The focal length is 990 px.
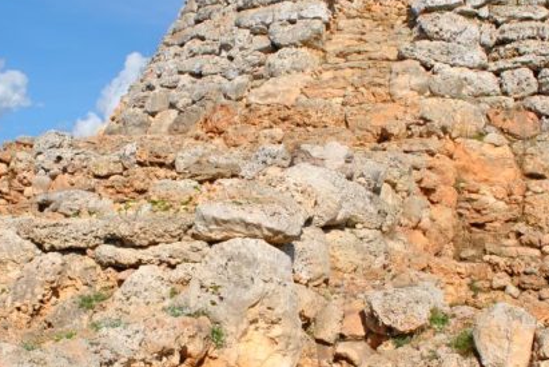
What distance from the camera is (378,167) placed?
34.7ft

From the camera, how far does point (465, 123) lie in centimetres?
1158

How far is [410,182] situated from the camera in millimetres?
10923

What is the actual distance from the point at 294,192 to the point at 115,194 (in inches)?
86.7

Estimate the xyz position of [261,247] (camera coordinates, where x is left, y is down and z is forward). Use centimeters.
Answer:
(12, 57, 883)

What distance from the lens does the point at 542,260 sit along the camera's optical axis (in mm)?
10547

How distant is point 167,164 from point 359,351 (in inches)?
122

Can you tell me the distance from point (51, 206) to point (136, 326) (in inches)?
110

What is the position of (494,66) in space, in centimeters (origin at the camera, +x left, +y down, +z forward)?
(-261, -139, 1207)

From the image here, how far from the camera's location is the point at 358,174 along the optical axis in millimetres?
10350

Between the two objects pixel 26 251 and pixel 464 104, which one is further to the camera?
pixel 464 104

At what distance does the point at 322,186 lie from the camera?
9.85 m

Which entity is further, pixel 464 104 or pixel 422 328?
pixel 464 104

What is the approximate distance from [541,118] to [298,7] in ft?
11.0

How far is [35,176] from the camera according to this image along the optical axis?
445 inches

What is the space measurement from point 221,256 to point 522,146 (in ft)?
14.5

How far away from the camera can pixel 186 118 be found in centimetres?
1270

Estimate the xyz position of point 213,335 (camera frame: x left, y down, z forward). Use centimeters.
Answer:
(52, 128, 831)

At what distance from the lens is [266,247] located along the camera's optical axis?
886 centimetres

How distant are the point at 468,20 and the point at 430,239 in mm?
3062
